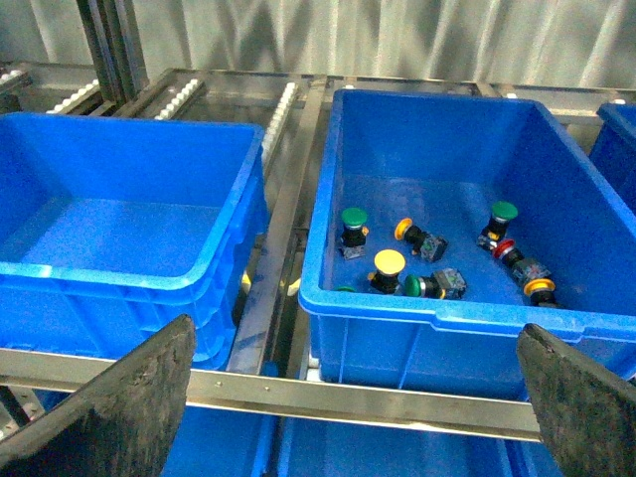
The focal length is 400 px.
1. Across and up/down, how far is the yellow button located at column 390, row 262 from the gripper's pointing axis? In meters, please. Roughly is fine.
Shift 0.09 meters to the right and 0.22 meters down.
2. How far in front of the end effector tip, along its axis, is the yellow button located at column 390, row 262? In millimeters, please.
About 372 millimeters.
